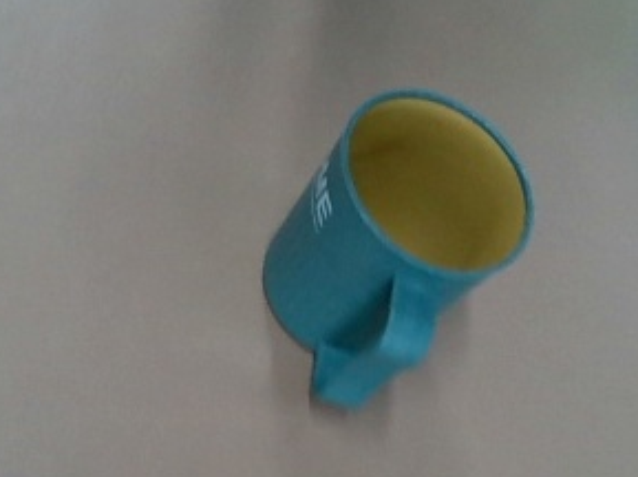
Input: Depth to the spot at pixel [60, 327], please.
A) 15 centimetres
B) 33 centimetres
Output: B)
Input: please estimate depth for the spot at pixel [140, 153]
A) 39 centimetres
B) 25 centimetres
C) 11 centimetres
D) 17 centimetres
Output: A)
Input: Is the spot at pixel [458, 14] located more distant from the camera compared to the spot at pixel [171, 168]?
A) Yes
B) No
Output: A)
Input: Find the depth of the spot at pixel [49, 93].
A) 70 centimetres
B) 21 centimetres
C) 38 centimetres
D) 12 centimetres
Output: C)
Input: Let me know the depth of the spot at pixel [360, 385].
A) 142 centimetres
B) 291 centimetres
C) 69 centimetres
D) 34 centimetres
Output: D)
